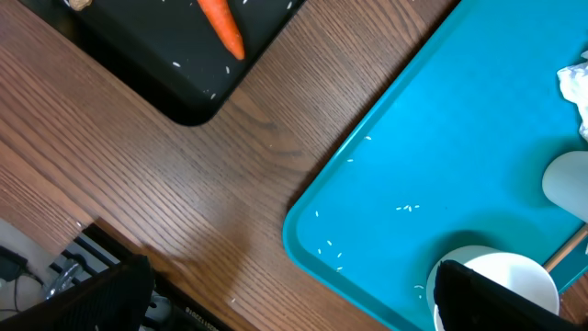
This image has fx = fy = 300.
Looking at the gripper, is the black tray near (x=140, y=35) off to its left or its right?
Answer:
Left
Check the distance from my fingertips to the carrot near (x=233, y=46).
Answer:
21.0 cm
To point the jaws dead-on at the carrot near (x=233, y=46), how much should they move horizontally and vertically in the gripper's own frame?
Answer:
Left: 5.1 cm, up: 5.2 cm
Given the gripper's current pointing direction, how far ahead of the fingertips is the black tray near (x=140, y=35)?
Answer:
21.2 cm
